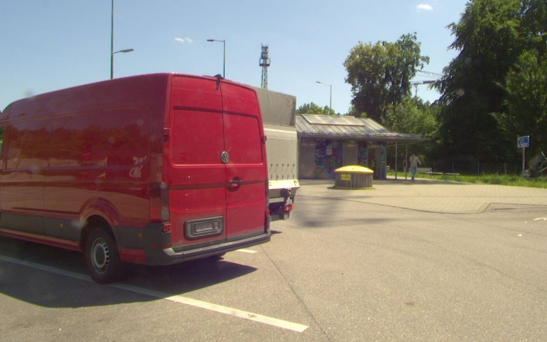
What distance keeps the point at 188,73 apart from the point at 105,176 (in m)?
1.61

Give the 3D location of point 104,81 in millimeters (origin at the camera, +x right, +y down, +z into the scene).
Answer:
(-2203, -1131, 5809)

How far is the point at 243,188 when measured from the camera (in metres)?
5.80

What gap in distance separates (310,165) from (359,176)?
8592mm

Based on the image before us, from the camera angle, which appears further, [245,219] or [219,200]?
[245,219]

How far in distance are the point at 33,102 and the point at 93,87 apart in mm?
1743

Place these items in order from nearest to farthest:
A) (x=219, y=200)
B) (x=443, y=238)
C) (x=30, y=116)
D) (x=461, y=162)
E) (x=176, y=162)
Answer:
(x=176, y=162), (x=219, y=200), (x=30, y=116), (x=443, y=238), (x=461, y=162)

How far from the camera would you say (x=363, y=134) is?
28266 millimetres

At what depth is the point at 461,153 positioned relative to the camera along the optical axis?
52905 millimetres

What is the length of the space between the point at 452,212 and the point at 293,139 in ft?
20.8

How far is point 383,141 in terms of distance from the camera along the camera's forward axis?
98.6ft

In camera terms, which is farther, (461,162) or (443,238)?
(461,162)

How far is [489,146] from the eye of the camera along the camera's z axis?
153 ft

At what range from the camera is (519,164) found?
4695 cm

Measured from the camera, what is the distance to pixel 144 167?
5084 millimetres

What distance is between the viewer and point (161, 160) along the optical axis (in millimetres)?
4950

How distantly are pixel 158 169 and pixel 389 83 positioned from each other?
200 ft

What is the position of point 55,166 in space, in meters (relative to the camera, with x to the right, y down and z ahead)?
(-3.09, -0.07, 6.39)

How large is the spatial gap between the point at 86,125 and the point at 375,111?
2382 inches

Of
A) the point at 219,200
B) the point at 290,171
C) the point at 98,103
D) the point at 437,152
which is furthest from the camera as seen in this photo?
the point at 437,152

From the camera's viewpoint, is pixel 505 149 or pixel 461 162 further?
pixel 461 162

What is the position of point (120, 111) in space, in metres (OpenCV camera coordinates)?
(-1.90, -0.72, 5.54)

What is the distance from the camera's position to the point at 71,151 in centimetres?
614
